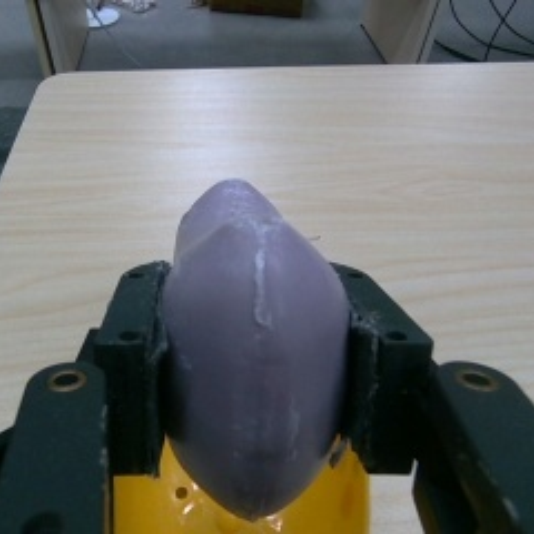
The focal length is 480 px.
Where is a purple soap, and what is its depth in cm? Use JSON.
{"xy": [256, 308], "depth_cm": 7.3}
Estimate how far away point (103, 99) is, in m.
0.377
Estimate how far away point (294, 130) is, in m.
0.346
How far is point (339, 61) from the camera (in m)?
2.059
